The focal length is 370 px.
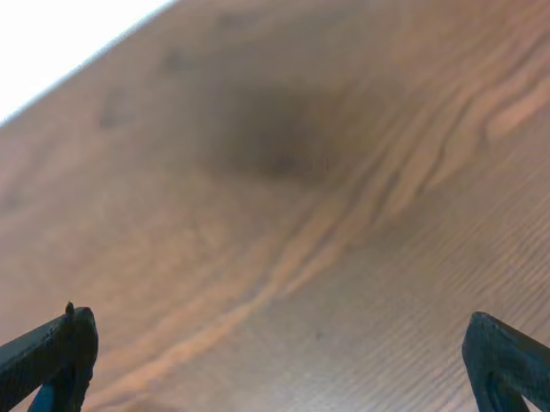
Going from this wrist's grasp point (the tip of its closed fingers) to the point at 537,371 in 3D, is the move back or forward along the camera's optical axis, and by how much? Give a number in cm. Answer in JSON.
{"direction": "back", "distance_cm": 2.8}

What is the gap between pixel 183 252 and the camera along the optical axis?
34.1 centimetres

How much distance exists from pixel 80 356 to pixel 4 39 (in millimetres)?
399

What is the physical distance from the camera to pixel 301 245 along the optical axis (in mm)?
322

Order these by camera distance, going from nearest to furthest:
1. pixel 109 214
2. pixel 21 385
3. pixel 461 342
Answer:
pixel 21 385, pixel 461 342, pixel 109 214

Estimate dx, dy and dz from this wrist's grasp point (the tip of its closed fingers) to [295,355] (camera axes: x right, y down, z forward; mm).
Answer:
(15, 86, 204)

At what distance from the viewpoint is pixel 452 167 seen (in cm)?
31.6

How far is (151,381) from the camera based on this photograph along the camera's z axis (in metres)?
0.32

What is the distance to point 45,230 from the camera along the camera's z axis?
1.236 ft

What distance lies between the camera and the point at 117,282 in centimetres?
34.6

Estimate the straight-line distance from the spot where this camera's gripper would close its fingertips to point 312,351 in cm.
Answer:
22.0

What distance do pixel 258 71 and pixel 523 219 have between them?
276mm

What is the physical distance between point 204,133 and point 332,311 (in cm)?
21.0

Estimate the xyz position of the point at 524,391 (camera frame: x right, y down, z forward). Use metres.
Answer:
(0.049, 0.037, 0.072)

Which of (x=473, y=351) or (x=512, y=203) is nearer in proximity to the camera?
(x=473, y=351)

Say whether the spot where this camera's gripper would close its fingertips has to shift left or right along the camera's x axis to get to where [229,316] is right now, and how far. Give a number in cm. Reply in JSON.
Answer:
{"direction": "left", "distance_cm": 3.9}

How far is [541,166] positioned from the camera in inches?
11.89

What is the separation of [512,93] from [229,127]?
260mm

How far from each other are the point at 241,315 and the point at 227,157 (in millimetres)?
148

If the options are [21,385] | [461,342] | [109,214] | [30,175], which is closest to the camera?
[21,385]

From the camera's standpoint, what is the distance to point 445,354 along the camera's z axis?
279 millimetres

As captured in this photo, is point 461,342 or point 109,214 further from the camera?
point 109,214

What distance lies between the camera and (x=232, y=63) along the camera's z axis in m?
0.39

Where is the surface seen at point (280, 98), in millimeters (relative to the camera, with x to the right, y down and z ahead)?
(5, -106, 366)

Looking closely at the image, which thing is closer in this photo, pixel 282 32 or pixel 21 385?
pixel 21 385

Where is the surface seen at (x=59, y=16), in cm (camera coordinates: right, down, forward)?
(-21.9, -19.2, 37.5)

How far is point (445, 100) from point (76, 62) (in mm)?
397
